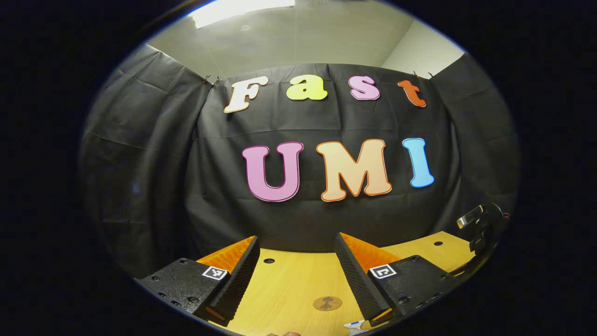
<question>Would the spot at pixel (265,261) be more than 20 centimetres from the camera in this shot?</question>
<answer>yes</answer>
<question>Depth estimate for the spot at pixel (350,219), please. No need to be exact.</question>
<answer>63 centimetres</answer>
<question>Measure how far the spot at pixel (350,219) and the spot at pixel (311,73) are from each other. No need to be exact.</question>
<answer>101 centimetres</answer>
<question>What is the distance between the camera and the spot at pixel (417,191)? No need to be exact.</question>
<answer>58 centimetres</answer>
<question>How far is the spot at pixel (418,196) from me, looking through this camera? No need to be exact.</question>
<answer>58 centimetres</answer>
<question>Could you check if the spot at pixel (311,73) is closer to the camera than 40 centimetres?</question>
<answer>no</answer>
